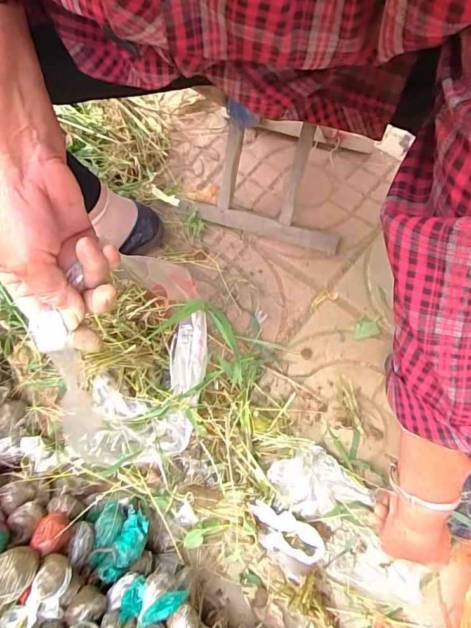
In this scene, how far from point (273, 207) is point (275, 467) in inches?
16.90

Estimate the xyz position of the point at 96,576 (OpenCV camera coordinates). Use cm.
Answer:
(-16.6, 31.5, 46.9)

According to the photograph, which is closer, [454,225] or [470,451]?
[454,225]

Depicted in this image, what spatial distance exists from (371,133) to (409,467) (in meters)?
0.295

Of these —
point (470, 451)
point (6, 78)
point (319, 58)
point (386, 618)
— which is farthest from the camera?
point (386, 618)

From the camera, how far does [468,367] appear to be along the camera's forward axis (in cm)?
23.5

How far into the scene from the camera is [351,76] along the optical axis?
0.317m

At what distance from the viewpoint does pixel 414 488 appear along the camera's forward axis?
0.346 m

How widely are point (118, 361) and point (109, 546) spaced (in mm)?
229

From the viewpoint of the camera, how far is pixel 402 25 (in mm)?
144

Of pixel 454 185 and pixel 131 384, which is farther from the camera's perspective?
pixel 131 384

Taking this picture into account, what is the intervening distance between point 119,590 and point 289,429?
280mm

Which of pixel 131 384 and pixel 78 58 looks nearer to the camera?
pixel 78 58

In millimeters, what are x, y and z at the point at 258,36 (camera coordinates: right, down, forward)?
(11, -135, 190)

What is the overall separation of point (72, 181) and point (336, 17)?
189mm

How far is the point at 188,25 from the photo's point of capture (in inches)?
7.62

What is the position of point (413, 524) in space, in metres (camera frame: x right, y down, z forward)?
(0.167, 0.197, 0.365)

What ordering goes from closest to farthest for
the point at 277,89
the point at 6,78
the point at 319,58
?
1. the point at 319,58
2. the point at 6,78
3. the point at 277,89

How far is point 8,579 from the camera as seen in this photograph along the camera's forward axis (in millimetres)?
403

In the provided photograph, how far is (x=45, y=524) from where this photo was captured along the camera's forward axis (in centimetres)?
45.6

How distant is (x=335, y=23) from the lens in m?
0.179

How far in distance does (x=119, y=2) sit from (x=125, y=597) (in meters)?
0.528

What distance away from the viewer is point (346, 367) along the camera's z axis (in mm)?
587
